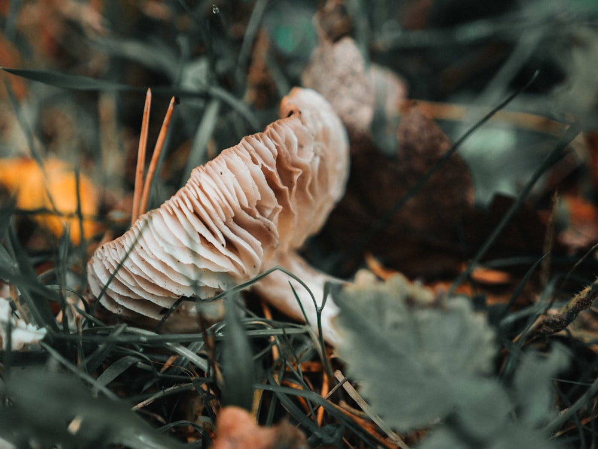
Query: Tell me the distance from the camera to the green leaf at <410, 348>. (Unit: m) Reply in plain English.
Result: The distance from the camera to the green leaf at <410, 348> is 0.083 metres.
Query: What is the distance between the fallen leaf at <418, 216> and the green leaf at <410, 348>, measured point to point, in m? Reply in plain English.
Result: The distance separating the fallen leaf at <418, 216> and the green leaf at <410, 348> is roughly 0.063 metres.
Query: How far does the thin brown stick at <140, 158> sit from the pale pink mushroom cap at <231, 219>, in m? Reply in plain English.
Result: The pale pink mushroom cap at <231, 219> and the thin brown stick at <140, 158> sit about 0.026 metres from each other.
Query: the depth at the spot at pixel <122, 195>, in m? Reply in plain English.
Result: The distance from the camera to the spot at pixel <122, 195> comes out to 0.172 metres.
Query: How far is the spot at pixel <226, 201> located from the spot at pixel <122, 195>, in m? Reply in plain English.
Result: The spot at pixel <122, 195> lies at a distance from the spot at pixel <226, 201> of about 0.078 metres.
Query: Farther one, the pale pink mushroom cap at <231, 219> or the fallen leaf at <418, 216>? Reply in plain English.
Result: In this photo, of the pale pink mushroom cap at <231, 219> and the fallen leaf at <418, 216>, the more distant one is the fallen leaf.
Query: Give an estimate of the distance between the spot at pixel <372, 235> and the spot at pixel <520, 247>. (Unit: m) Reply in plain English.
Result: The spot at pixel <372, 235> and the spot at pixel <520, 247> sit about 0.035 metres from each other.
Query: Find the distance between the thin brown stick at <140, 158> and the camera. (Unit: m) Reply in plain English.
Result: The distance from the camera to the thin brown stick at <140, 158> comes out to 0.120 metres.
